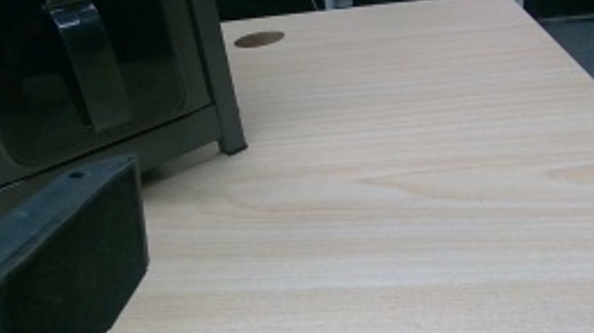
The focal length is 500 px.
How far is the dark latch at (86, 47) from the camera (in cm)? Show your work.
Actual size: about 2.2 cm
Endpoints: (70, 54), (108, 39)
Size in the image = sqrt((108 - 70)^2 + (54 - 39)^2) = 41 px
Depth = focal length * actual size / size in the image = 500 * 2.2 / 41 = 26.8 cm
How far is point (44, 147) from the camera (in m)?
0.29
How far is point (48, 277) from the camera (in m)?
0.06
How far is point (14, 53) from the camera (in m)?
0.26
